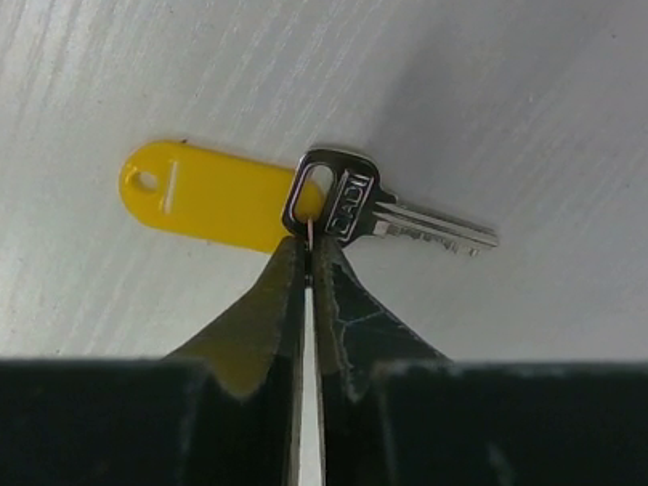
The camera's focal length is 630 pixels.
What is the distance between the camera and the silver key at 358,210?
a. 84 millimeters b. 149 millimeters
b
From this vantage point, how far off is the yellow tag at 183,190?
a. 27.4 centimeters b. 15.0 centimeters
b
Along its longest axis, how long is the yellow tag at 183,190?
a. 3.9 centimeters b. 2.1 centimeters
a
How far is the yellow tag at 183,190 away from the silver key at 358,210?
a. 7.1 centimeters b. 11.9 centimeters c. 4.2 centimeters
c
